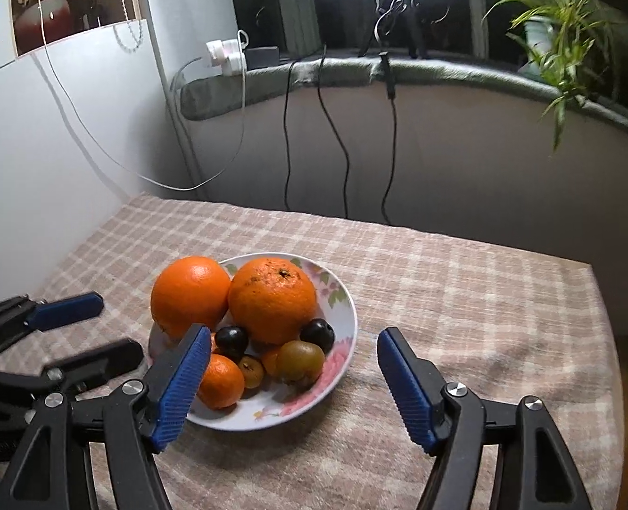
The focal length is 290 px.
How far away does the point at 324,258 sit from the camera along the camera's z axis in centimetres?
32.3

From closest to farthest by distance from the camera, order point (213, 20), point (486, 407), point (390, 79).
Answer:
1. point (486, 407)
2. point (390, 79)
3. point (213, 20)

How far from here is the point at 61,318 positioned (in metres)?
0.134

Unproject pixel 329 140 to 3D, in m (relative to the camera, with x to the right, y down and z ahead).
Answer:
(0.027, -0.189, 0.453)

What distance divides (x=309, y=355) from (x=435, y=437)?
0.410 feet

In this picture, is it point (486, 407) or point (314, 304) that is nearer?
point (486, 407)

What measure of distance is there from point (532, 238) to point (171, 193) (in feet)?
2.464

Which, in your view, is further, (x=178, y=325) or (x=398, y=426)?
(x=178, y=325)

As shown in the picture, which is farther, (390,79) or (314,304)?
(390,79)

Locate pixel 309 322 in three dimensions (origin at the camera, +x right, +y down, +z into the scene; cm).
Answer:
(-0.3, 5.0, 21.3)

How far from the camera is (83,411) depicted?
2.22 inches

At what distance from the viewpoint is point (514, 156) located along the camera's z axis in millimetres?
331

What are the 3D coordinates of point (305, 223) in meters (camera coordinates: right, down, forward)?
(-0.011, -0.041, 0.379)

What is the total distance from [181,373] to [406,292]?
23.3 centimetres

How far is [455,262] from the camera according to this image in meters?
0.294

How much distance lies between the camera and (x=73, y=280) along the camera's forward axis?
1.099 ft

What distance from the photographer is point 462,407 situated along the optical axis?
6.7cm

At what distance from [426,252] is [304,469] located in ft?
0.823

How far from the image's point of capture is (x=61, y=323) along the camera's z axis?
136 mm

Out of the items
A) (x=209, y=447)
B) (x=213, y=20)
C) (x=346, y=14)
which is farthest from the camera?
(x=346, y=14)

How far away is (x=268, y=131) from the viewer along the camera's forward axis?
48.6cm

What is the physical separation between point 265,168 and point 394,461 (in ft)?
1.705

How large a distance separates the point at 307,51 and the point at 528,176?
1032 millimetres
